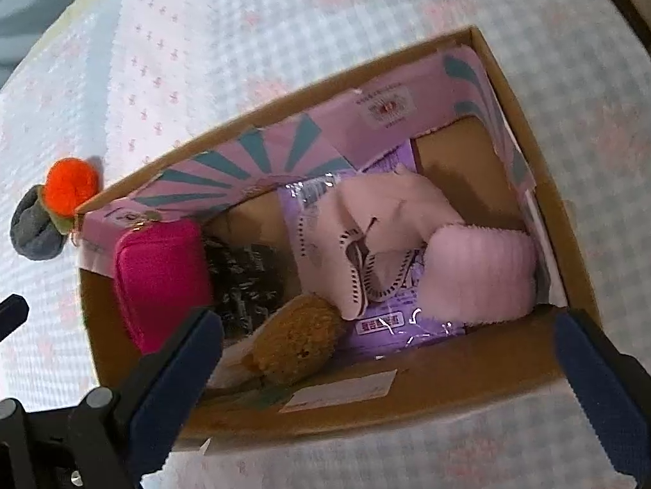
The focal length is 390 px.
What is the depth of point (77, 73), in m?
0.428
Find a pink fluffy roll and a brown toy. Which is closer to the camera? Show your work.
Pink fluffy roll: at (478, 273), depth ≈ 19.5 cm
Brown toy: at (300, 337), depth ≈ 22.6 cm
Compare the depths: 19.5 < 22.6
Closer: pink fluffy roll
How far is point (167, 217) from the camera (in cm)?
27.0
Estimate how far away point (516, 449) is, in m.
0.210
